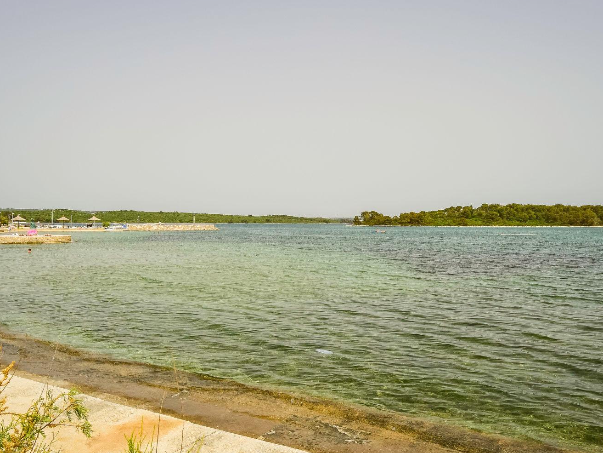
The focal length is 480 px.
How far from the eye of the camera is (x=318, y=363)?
35.7 ft

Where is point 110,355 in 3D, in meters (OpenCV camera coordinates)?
(-4.45, 3.01, 10.93)

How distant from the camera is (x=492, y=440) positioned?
6.89m

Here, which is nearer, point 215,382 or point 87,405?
point 87,405

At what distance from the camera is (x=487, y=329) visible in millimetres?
14896

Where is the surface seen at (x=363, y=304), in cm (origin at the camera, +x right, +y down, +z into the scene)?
(245, 313, 1920)

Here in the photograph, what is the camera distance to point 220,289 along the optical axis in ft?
74.7

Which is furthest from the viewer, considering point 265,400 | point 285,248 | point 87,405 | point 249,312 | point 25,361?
point 285,248

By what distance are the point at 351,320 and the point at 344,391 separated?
23.3 ft

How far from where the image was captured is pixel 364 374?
10133 millimetres

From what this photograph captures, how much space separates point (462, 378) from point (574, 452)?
3.31 meters

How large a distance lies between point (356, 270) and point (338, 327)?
62.6ft

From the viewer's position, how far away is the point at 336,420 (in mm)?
7182

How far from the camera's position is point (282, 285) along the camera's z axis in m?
24.7

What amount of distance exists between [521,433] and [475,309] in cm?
1172

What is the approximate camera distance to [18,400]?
5783mm

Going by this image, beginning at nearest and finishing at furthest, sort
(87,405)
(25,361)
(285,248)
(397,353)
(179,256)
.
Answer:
(87,405) → (25,361) → (397,353) → (179,256) → (285,248)

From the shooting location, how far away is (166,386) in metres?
8.43

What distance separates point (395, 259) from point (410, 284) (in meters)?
19.5

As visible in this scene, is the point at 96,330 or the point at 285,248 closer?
the point at 96,330

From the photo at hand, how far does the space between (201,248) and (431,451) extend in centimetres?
5883

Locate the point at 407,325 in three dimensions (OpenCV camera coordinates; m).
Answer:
(3.34, 3.15, 15.26)

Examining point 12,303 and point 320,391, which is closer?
point 320,391
